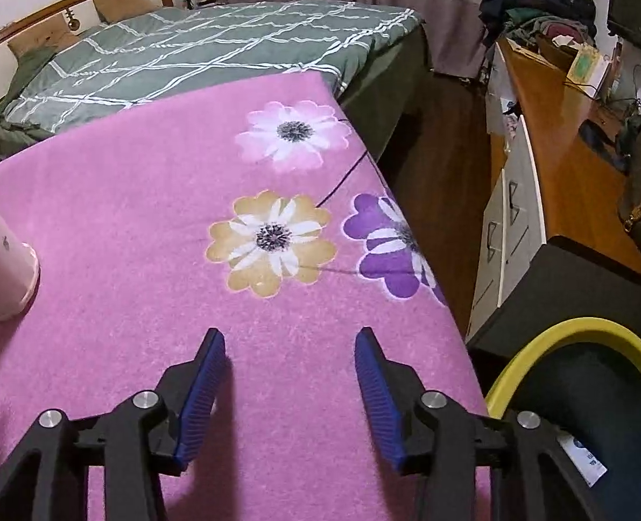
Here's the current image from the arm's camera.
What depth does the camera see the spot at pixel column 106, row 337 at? About 5.0 inches from the camera.
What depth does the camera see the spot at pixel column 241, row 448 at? About 4.1 inches from the camera.
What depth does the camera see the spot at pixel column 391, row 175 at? About 57.5 inches from the camera.
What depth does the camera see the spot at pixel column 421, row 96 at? About 79.8 inches from the camera.
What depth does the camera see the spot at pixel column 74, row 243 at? About 6.3 inches from the camera.
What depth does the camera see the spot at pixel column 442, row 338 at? About 5.2 inches from the camera.
